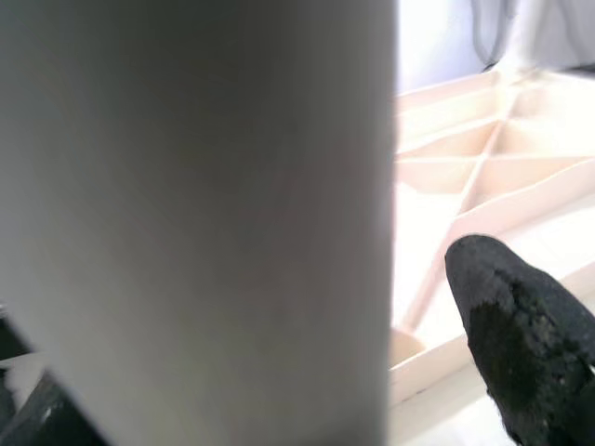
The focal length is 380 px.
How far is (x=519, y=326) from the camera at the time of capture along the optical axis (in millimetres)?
64

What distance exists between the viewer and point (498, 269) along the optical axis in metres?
0.07

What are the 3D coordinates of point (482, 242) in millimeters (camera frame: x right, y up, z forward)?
(41, -6, 84)

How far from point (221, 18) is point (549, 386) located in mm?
72

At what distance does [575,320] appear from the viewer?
0.06m

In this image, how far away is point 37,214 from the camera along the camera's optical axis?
0.144 ft

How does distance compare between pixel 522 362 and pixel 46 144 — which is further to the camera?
pixel 522 362

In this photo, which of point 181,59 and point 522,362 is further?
point 522,362

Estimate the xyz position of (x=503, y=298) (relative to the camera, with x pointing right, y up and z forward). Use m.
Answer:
(0.038, -0.015, 0.068)

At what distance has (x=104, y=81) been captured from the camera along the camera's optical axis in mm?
41

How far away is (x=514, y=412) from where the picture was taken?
0.06 m

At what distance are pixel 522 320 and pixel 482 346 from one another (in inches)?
0.53

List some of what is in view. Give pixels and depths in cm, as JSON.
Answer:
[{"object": "leg", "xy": [205, 214], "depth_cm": 4.4}]

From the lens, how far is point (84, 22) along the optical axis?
4.0 cm

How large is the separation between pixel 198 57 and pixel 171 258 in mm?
24

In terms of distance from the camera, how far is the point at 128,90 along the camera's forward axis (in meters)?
0.04
